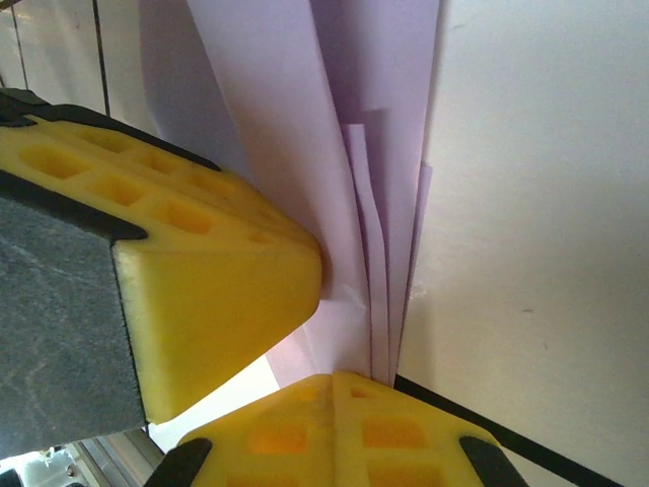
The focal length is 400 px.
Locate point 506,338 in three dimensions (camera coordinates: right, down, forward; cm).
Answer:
(3.0, 1.5, 6.6)

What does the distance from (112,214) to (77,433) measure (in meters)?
0.040

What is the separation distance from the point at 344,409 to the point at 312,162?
4.8 centimetres

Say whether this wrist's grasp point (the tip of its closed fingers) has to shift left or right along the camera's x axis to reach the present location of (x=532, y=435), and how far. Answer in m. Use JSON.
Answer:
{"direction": "right", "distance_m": 0.033}

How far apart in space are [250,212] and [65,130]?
4.2 centimetres

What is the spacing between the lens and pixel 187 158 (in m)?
0.098

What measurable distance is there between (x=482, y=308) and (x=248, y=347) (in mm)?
43

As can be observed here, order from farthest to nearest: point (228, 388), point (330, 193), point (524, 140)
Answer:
point (228, 388), point (330, 193), point (524, 140)

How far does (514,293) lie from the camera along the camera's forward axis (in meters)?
0.063

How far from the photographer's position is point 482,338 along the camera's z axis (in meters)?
0.069

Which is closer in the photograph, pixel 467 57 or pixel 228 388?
pixel 467 57

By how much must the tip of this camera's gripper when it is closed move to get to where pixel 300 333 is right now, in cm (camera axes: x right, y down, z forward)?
(-0.8, -1.3, 0.5)

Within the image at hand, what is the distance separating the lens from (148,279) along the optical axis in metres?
0.058

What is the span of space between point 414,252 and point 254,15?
0.061 m

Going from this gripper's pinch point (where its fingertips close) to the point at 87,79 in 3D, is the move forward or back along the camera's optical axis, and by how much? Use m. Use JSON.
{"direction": "forward", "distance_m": 0.062}

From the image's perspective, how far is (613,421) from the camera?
58 mm

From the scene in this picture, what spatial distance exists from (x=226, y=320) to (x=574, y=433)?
0.059 meters

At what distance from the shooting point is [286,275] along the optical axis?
77 mm

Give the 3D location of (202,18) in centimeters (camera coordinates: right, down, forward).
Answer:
(-3.0, -5.6, 9.7)

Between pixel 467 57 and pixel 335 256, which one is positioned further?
pixel 335 256

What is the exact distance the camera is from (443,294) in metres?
0.072

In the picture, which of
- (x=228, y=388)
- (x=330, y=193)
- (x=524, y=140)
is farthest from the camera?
(x=228, y=388)

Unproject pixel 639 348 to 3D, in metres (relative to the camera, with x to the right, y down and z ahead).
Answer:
(0.043, 0.014, 0.054)

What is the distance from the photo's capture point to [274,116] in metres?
0.089

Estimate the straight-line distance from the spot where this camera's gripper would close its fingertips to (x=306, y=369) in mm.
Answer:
10

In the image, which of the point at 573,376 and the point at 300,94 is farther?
the point at 300,94

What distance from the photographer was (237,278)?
6.9 centimetres
